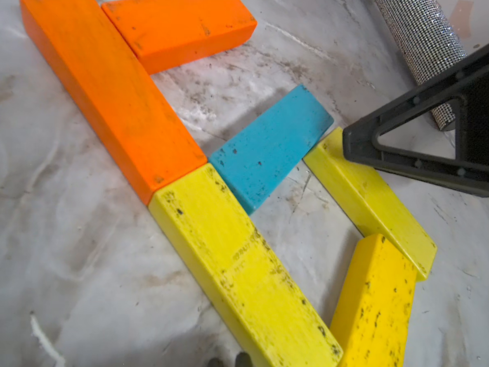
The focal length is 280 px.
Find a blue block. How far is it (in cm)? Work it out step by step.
Position in the image: (258, 157)
Edges: (254, 121), (292, 168)
Size in pixels = sqrt((292 - 254)^2 + (168 - 121)^2) = 60 px
True size ≈ 2.8 cm
Depth = focal length * true size / size in pixels = 280 * 2.8 / 60 = 13.1 cm
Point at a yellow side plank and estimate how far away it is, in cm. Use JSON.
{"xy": [271, 319], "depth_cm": 10.1}
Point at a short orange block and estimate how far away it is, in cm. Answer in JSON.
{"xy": [175, 28], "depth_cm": 13.6}
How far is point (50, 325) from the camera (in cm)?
8.5
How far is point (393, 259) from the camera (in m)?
0.143
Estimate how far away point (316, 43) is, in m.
0.222
